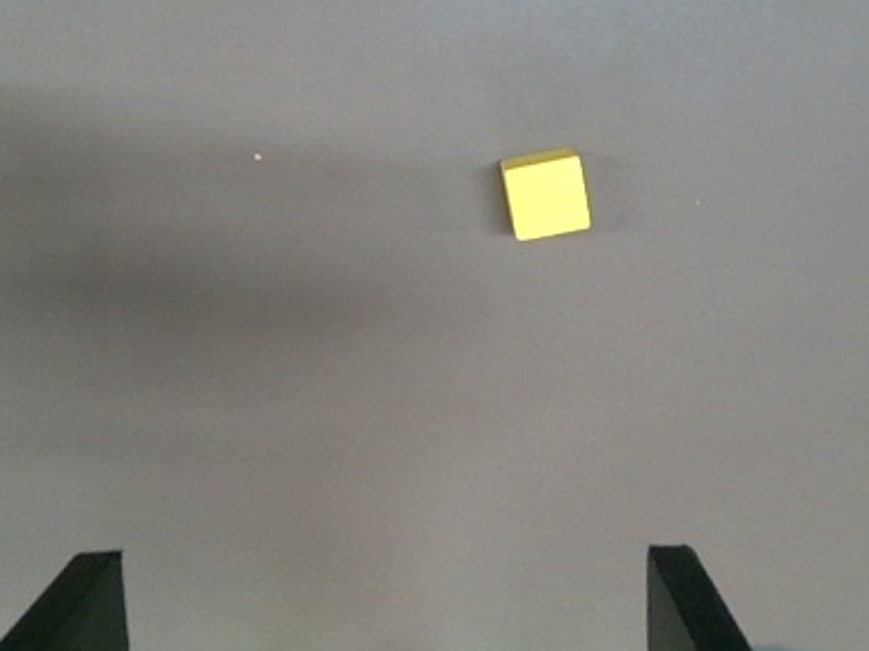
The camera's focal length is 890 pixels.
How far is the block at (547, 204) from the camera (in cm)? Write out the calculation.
Real size: about 5.5 cm
Edges: (538, 154), (554, 238)
Apparent size = sqrt((554 - 538)^2 + (238 - 154)^2) = 86 px
Distance = focal length * real size / apparent size = 890 * 5.5 / 86 = 56.9 cm
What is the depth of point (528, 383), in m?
0.661
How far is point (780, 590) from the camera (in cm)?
70.0
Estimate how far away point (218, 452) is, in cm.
67.6
